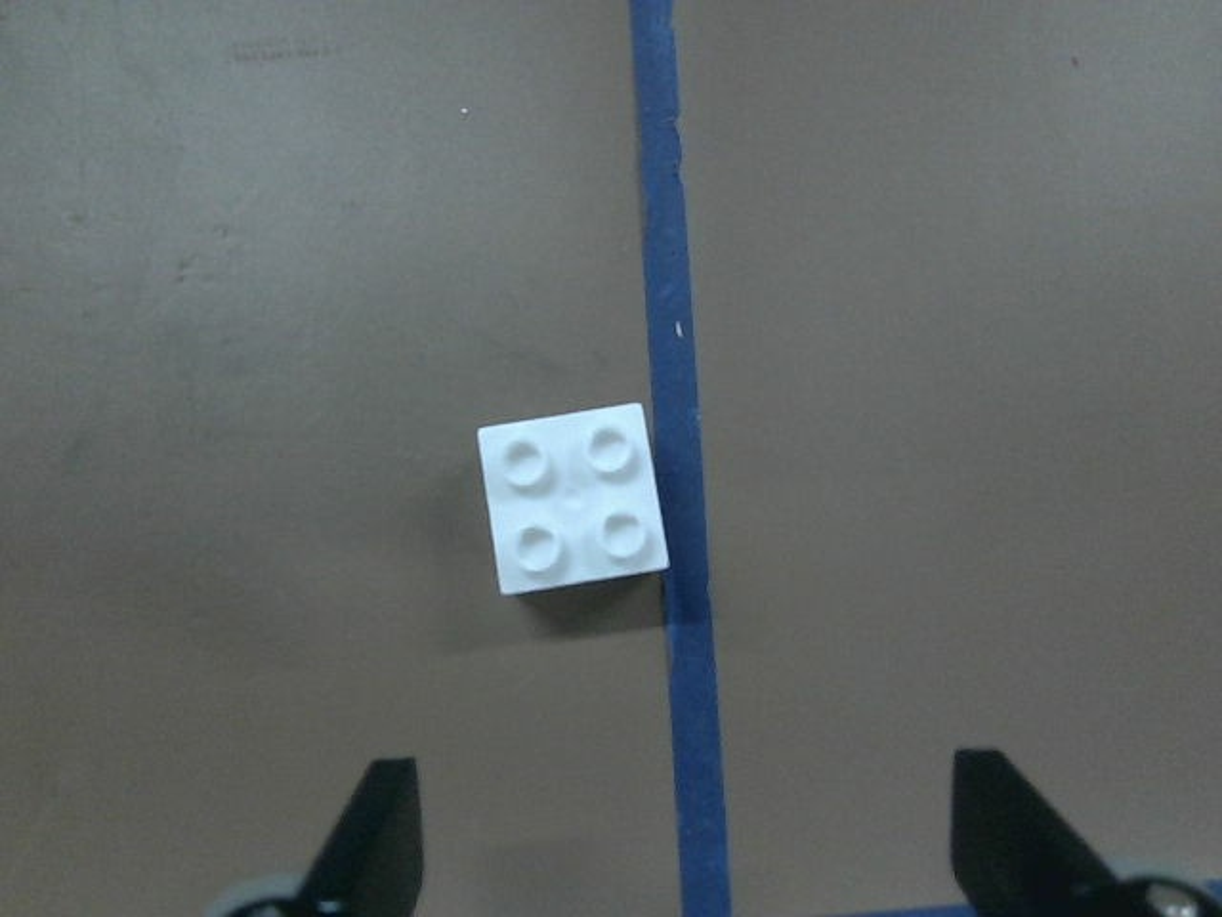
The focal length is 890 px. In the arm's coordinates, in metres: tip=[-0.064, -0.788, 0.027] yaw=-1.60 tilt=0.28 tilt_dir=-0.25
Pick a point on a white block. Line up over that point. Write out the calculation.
White block: at (569, 491)
Going straight down, the gripper lands at: (668, 759)
Gap right in the picture ≈ -0.019 m
Gap up in the picture ≈ 0.052 m
Picture right, in the arm's axes = (cos(yaw), sin(yaw)) = (cos(-1.60), sin(-1.60)) = (-0.029, -1.000)
Picture up, in the arm's axes = (-sin(yaw), cos(yaw)) = (1.000, -0.029)
Move = gap right * picture right + gap up * picture up = -0.019 * (-0.029, -1.000) + 0.052 * (1.000, -0.029) = (0.053, 0.017) m
Target = tip + move = (-0.064, -0.788) + (0.053, 0.017) = (-0.011, -0.771) m
Distance to move = sqrt(0.053^2 + 0.017^2) = 0.056 m
Lined up to begin with (within 0.02 m)? 0.056 >= 0.02, so no
